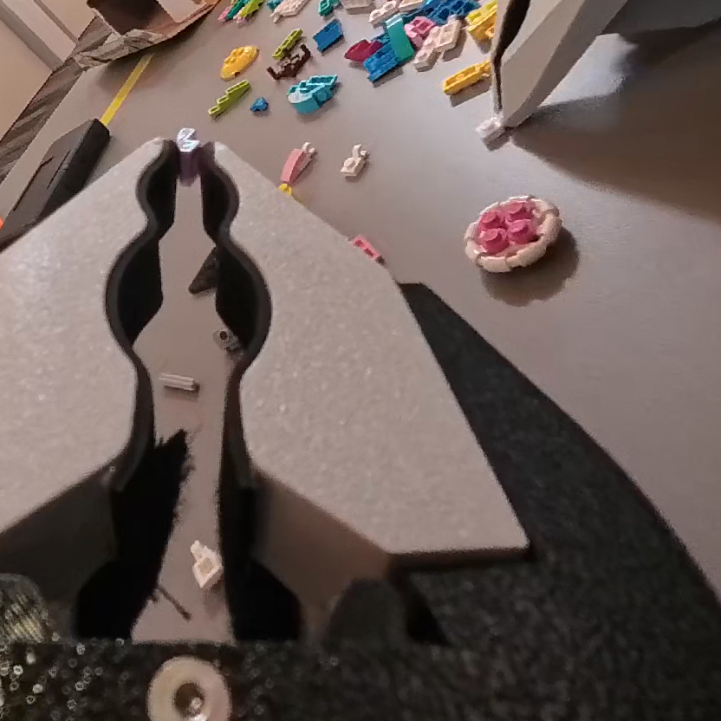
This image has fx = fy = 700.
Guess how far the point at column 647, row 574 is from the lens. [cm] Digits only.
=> 7.5
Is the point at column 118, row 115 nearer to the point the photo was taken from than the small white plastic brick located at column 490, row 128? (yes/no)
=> no
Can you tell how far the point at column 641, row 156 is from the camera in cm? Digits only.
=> 22.7
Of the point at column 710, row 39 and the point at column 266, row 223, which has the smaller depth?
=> point at column 266, row 223
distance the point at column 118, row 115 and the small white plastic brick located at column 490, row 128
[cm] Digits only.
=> 39.4
